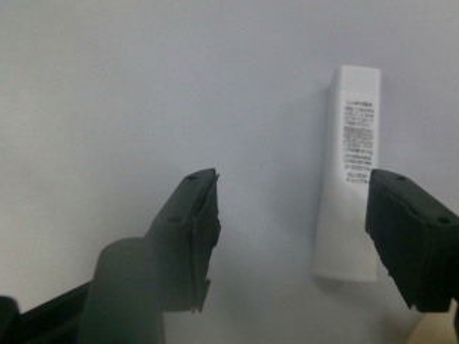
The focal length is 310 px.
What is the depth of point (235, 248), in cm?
13.8
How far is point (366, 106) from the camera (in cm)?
12.8
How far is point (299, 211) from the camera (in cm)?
14.1
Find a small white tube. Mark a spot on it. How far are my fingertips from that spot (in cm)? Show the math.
Where the fingertips would meet: at (289, 189), depth ≈ 11.2 cm
Small white tube: at (352, 172), depth ≈ 12.3 cm
Forward = object depth - fingertip depth = 12.3 - 11.2 = 1.1 cm
Right of the fingertips ≈ 2.5 cm
Down from the fingertips ≈ -0.6 cm
Total distance = √(forward² + right² + down²) = √(1.1² + 2.5² + (-0.6)²) = 2.8 cm
